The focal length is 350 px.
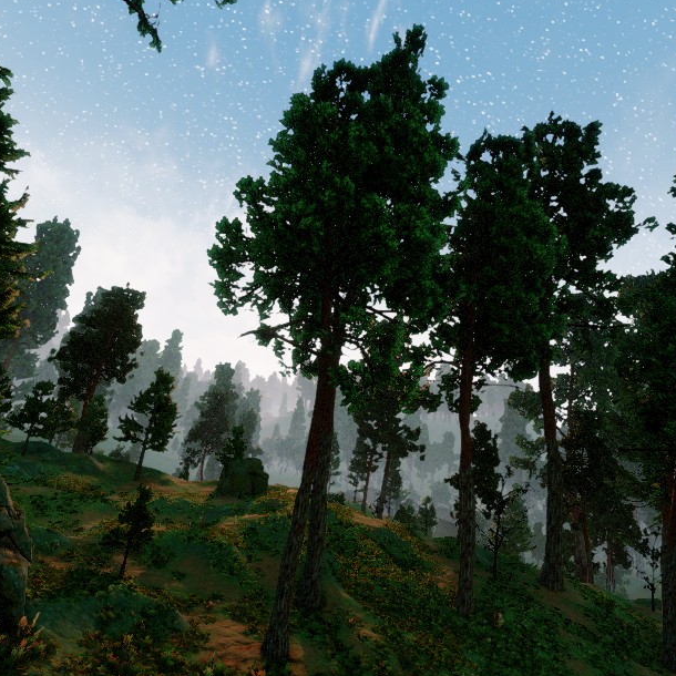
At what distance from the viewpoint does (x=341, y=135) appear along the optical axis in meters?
16.7

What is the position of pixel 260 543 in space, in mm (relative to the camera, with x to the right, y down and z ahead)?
(-4435, 11784, 20134)

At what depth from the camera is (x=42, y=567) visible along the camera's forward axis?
13870 millimetres

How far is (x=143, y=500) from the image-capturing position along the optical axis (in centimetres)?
1538

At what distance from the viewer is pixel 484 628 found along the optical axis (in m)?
18.1

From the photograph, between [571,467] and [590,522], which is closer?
[571,467]

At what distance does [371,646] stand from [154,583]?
9.42 metres

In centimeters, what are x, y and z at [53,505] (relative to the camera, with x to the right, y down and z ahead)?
(-1966, 1160, 2401)

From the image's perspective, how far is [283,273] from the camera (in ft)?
45.6

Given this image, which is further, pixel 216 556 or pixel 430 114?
pixel 430 114

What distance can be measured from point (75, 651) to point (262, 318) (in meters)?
12.1

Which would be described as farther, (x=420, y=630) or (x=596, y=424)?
(x=596, y=424)

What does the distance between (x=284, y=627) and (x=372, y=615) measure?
579 centimetres

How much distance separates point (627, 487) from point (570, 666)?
63800mm

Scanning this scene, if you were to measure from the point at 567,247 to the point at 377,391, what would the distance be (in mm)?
23855

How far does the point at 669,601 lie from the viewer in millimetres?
20109

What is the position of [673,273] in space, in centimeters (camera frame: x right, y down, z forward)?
(2129, -412, 2301)

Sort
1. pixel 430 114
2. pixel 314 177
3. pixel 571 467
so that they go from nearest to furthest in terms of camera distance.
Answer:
pixel 314 177 < pixel 430 114 < pixel 571 467

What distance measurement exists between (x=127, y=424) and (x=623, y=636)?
4125 centimetres

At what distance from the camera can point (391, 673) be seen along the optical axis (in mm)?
12320

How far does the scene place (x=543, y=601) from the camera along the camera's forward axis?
77.1ft

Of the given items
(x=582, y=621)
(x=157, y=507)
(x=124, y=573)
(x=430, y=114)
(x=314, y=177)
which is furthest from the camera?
(x=157, y=507)

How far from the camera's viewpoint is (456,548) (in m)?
27.1
